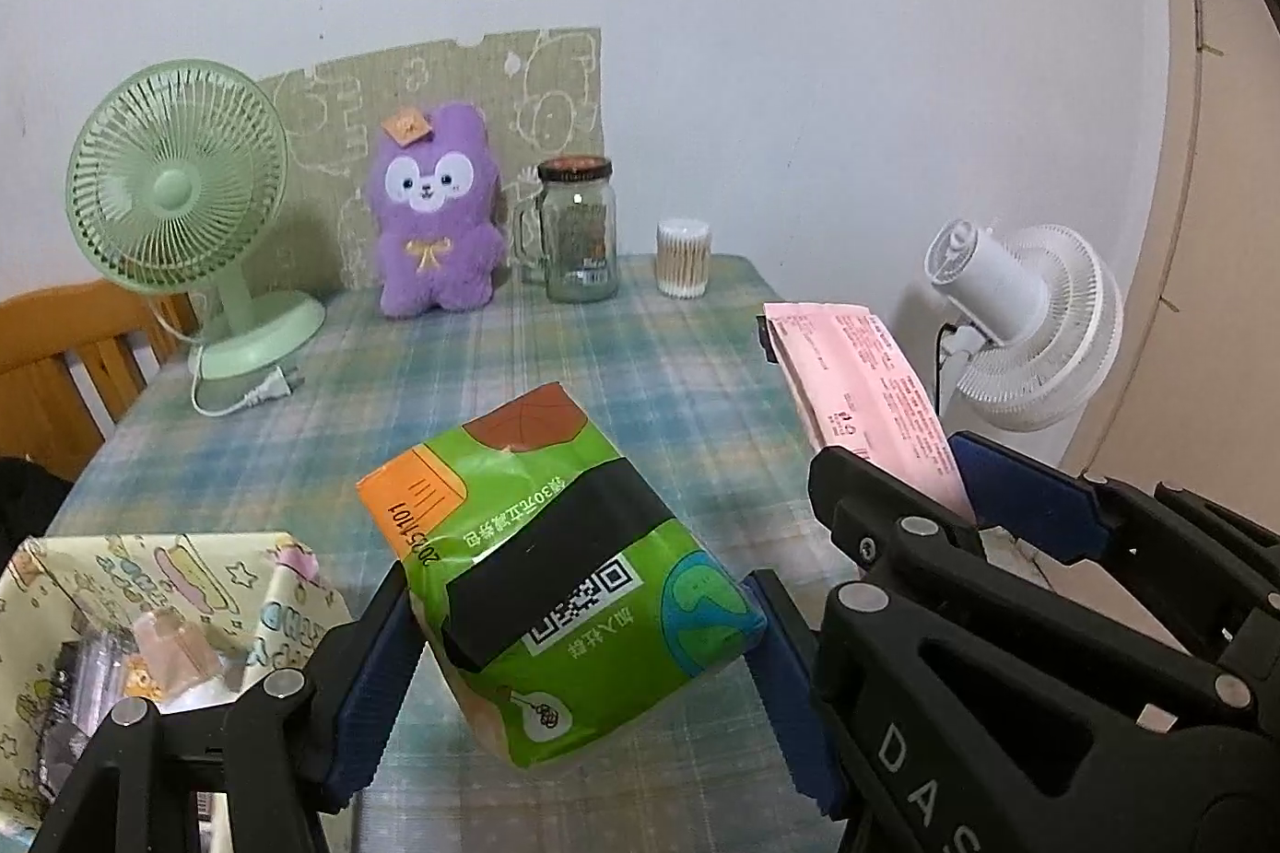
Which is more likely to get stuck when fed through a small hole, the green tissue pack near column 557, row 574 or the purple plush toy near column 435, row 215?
the purple plush toy
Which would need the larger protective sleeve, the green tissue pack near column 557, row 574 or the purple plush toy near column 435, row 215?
the purple plush toy
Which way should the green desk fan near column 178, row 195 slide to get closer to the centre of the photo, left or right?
right
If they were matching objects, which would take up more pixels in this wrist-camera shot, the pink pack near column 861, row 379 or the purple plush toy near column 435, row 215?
the pink pack
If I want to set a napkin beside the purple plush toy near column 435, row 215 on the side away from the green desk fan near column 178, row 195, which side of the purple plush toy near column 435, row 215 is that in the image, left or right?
right
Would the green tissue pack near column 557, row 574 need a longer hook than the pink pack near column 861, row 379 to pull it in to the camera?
no
